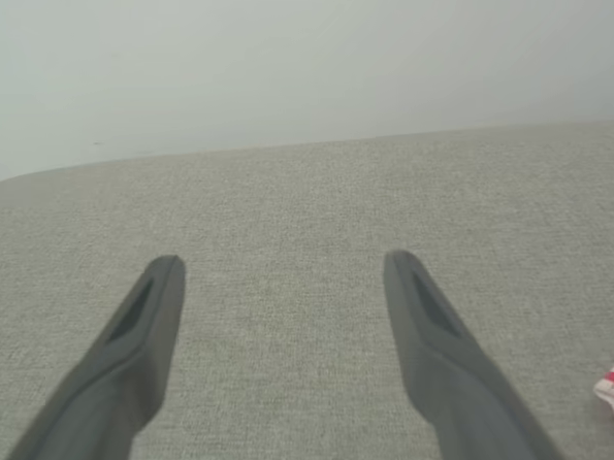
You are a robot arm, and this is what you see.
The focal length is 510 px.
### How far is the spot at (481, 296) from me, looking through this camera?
Roughly 24.4 cm

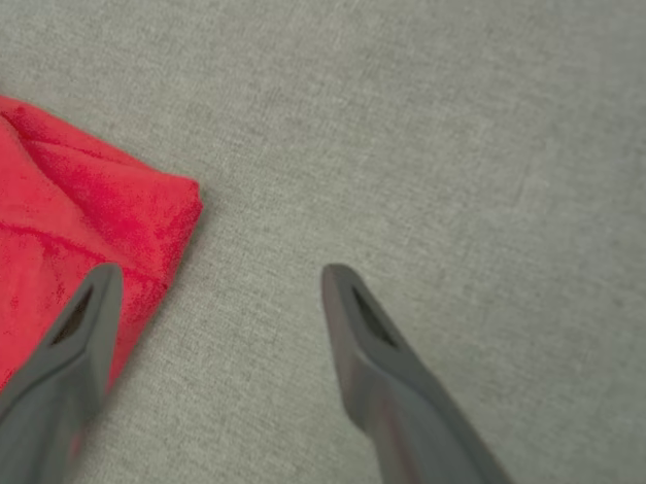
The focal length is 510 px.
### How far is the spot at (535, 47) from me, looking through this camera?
Roughly 23.5 cm

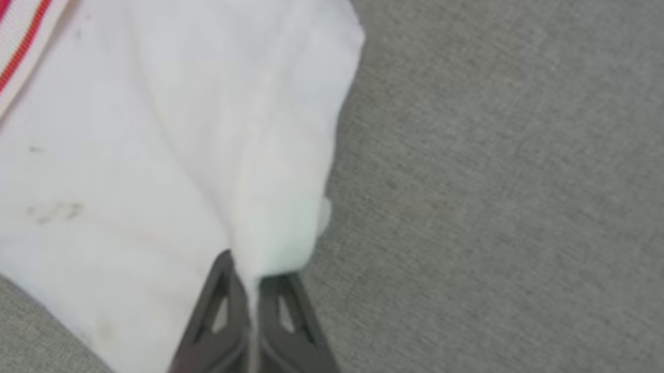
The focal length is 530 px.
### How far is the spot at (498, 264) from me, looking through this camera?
Roughly 18.4 cm

